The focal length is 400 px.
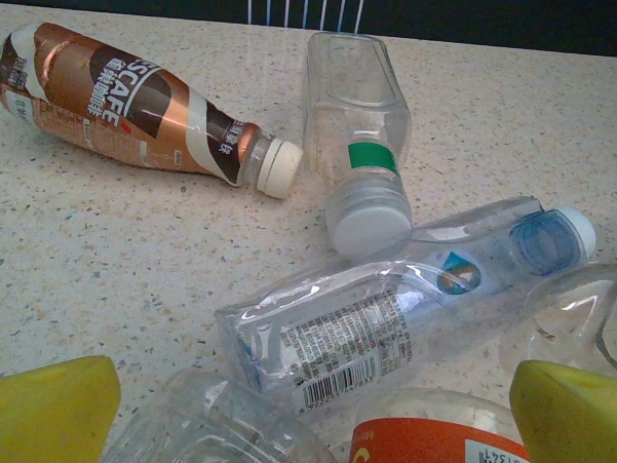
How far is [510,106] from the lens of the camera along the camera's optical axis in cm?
35.3

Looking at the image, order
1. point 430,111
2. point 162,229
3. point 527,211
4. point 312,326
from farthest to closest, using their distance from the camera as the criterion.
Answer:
1. point 430,111
2. point 162,229
3. point 527,211
4. point 312,326

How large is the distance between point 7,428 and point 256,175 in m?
0.169

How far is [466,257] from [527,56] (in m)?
0.379

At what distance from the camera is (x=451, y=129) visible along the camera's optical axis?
12.37 inches

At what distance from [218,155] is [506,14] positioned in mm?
379

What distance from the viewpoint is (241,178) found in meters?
0.222

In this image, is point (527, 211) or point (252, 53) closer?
point (527, 211)

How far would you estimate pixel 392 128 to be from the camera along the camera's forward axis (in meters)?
0.215

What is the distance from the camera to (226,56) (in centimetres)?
35.0

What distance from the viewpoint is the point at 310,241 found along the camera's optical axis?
22.0 cm

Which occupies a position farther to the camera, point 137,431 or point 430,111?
point 430,111

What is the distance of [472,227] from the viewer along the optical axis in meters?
0.176

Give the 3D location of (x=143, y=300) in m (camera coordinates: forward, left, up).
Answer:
(0.184, 0.076, -0.032)

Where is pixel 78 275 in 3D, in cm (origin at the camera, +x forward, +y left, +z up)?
(18.8, 10.9, -2.1)

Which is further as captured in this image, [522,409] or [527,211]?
[527,211]

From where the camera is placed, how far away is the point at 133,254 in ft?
0.657

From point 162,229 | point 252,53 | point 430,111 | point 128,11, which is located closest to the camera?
point 162,229

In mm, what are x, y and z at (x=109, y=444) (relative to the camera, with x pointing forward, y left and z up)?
(144, 73, -78)

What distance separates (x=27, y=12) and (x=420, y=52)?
1.224 feet

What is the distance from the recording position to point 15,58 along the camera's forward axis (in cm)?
20.3

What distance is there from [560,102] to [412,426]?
0.377 meters

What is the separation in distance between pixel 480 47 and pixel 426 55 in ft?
0.266
